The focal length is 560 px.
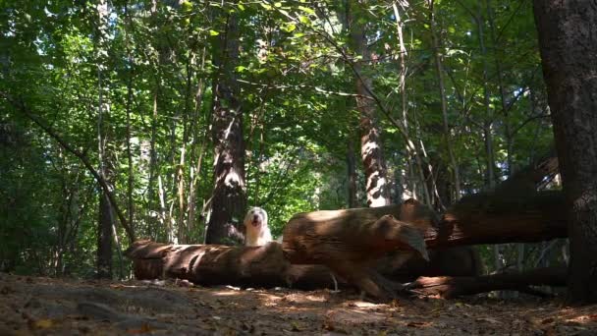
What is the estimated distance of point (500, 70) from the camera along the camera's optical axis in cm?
848

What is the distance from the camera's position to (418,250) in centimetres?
526

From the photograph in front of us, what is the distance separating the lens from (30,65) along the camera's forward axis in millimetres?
10781

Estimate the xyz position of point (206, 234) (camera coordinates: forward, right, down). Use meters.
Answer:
(10.64, -1.75, 1.26)

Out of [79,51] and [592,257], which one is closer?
[592,257]

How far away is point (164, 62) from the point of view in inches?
417

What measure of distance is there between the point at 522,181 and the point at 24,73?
386 inches

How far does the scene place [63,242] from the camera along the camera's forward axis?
1357cm

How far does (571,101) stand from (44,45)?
32.8ft

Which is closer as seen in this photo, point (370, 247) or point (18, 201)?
point (370, 247)

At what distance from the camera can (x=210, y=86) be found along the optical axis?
13.1 meters

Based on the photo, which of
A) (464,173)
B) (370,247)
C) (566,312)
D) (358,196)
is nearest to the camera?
(566,312)

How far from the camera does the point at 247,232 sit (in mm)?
9906

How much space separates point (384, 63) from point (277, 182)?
544cm

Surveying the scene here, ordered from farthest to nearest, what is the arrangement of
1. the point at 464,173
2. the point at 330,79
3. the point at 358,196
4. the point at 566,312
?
1. the point at 358,196
2. the point at 464,173
3. the point at 330,79
4. the point at 566,312

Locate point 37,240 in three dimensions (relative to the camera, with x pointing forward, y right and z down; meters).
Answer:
(13.35, -6.22, 1.72)

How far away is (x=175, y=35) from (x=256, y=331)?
6.99 m

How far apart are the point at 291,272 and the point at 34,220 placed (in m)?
8.13

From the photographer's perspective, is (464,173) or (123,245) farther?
(123,245)

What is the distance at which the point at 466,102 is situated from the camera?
29.8 ft

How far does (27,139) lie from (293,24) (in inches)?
369

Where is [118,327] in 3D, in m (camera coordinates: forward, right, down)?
(2.89, -0.93, 0.82)

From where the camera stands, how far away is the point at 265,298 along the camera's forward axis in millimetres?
6043
